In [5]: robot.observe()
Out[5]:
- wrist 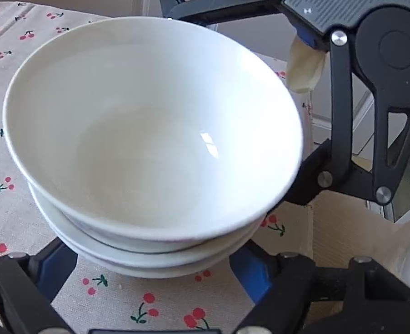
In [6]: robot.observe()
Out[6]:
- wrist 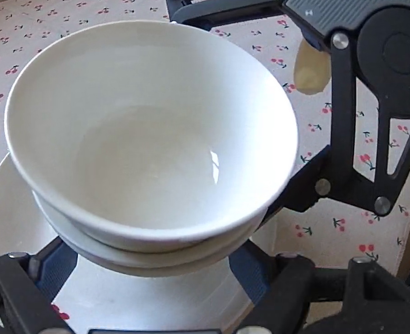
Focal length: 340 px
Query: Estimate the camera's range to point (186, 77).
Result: approximately 15.8 centimeters
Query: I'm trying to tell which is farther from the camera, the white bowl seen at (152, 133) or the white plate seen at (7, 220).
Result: the white plate
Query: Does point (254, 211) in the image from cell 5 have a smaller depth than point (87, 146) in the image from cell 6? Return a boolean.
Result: true
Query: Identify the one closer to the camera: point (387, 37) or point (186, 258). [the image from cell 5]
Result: point (186, 258)
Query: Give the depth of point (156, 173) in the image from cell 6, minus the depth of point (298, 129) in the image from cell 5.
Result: 3.3 centimeters
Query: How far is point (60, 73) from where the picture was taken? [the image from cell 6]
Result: approximately 12.9 centimeters
